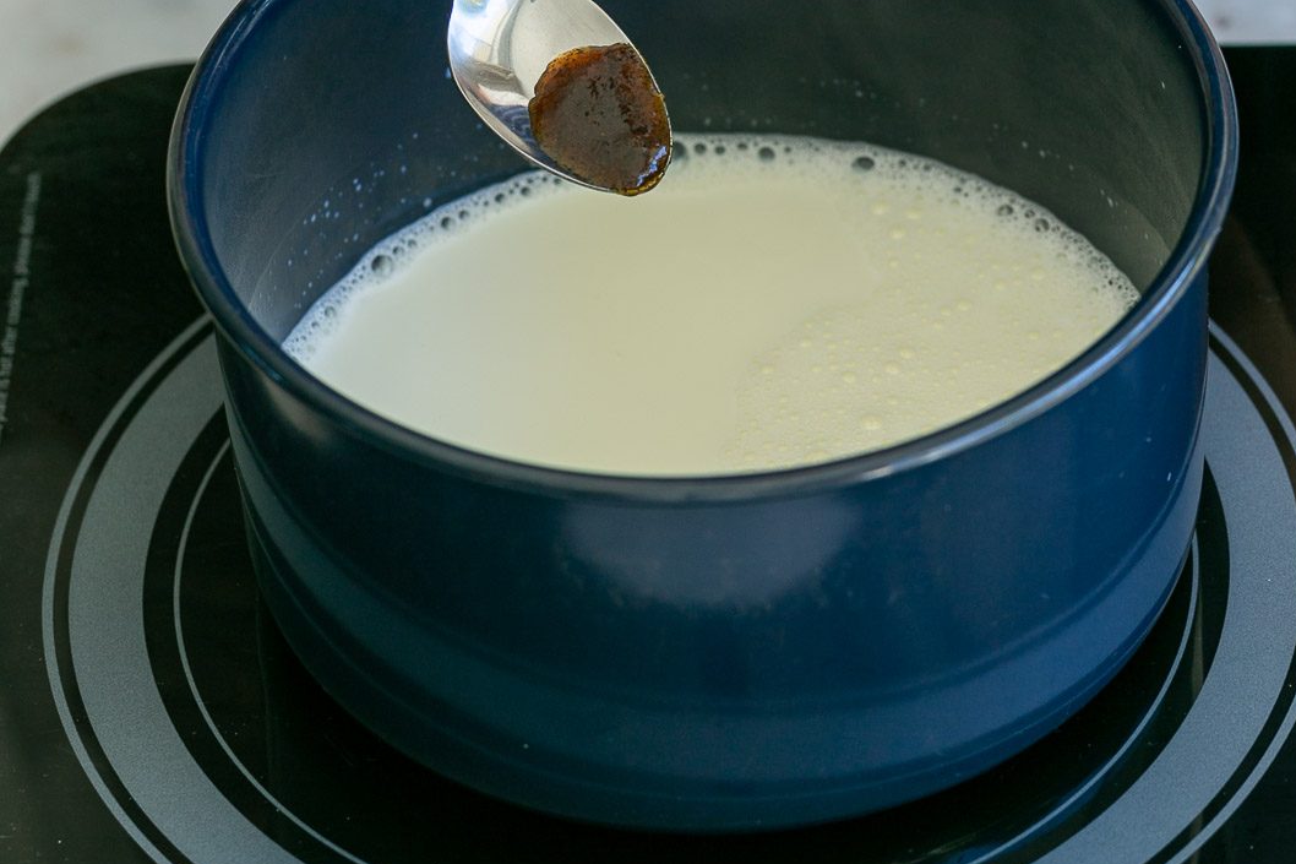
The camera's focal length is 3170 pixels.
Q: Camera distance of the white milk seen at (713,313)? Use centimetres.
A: 55.9
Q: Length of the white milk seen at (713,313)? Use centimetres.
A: 14.9
